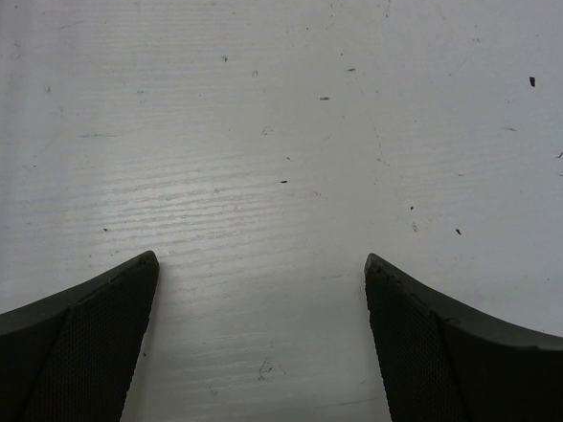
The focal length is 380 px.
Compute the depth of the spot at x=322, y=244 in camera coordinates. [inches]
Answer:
About 6.3 inches
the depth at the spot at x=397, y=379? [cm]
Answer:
About 10.8 centimeters
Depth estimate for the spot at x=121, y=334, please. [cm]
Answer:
About 11.5 centimeters
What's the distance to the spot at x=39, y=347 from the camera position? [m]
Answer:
About 0.075 meters
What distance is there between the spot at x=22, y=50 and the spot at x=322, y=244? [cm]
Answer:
About 16.4 centimeters
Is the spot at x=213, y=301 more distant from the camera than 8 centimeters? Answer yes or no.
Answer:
Yes
